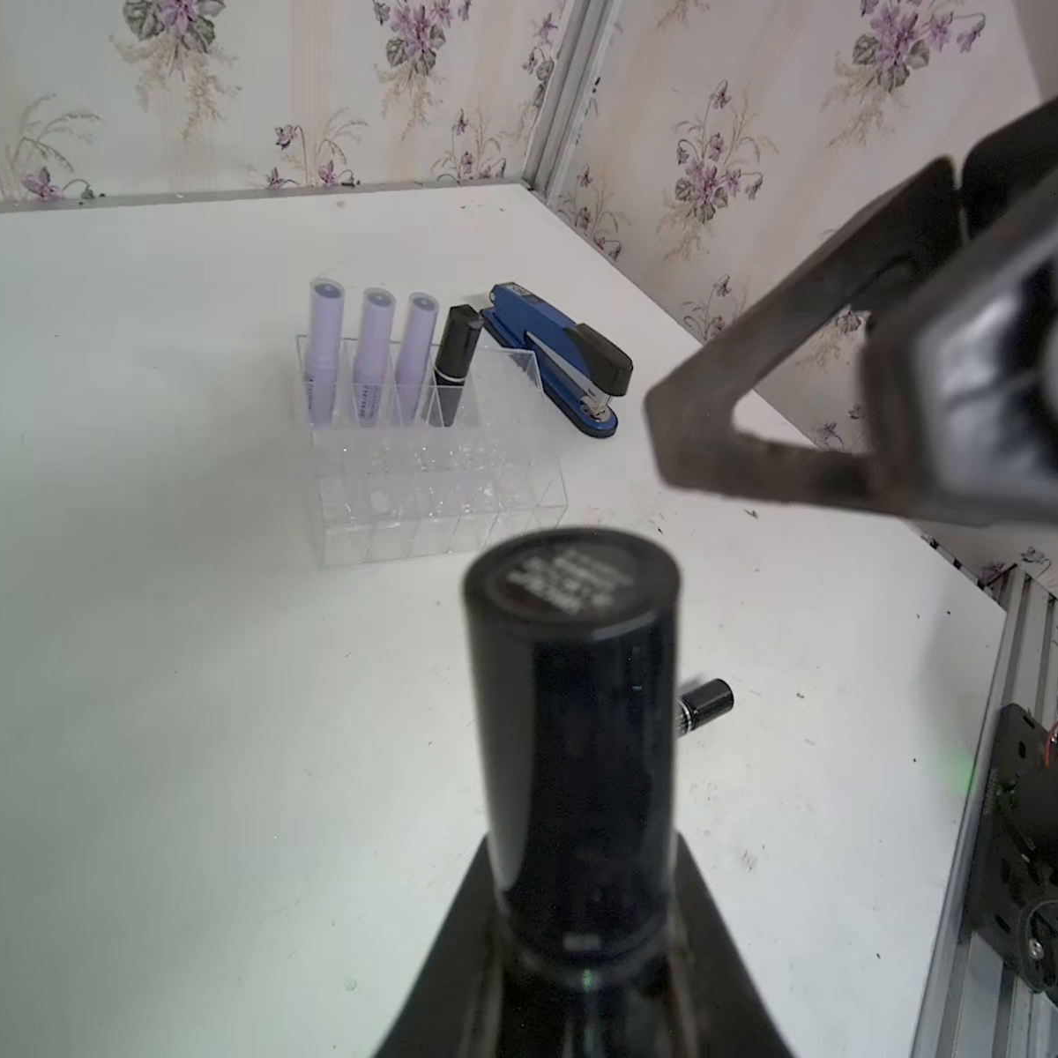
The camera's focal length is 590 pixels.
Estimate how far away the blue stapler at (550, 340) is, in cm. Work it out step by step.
Physical span ≈ 13.9 cm
Edges: (496, 286), (609, 399)
Span in pixels = √((609 − 496)² + (399 − 286)²) = 160 px
Depth = focal length × physical span / span in pixels = 590 × 13.9 / 160 = 51.3 cm
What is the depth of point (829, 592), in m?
0.492
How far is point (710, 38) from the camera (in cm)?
64.4
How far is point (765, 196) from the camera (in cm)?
67.0
